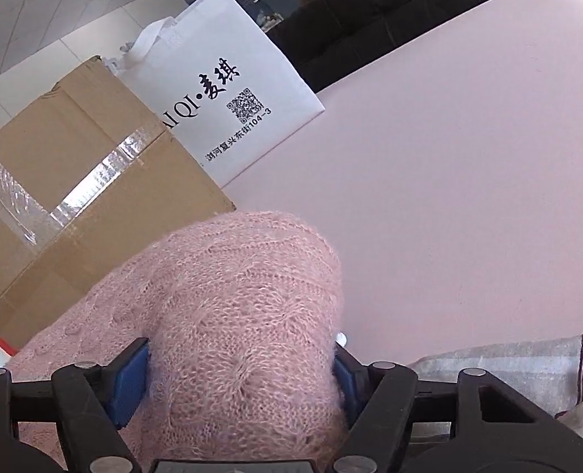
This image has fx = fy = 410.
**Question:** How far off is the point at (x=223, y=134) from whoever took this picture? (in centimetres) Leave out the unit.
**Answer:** 62.5

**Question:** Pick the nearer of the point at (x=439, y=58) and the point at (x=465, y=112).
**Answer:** point at (x=465, y=112)

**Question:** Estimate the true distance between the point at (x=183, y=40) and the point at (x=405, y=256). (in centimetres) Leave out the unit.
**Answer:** 46.0

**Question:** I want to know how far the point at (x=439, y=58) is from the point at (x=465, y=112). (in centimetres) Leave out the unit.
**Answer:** 20.4

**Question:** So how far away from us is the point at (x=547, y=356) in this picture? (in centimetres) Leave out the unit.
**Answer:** 11.6

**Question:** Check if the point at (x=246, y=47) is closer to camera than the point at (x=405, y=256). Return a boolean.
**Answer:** False

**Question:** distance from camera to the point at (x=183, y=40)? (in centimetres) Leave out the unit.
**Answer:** 52.8

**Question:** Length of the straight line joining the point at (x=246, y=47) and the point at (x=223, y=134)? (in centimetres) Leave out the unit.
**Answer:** 14.1

